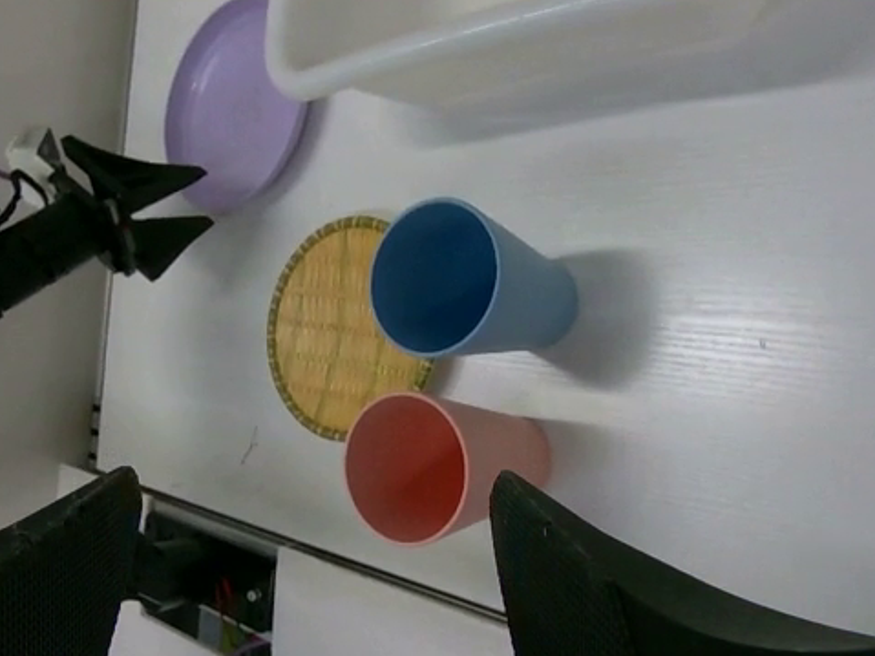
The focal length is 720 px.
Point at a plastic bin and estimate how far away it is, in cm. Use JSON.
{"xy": [432, 31], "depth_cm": 39.4}
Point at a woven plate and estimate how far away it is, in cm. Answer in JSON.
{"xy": [331, 360], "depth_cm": 59.4}
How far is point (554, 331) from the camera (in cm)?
45.4
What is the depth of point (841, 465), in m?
0.370
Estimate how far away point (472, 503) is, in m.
0.384
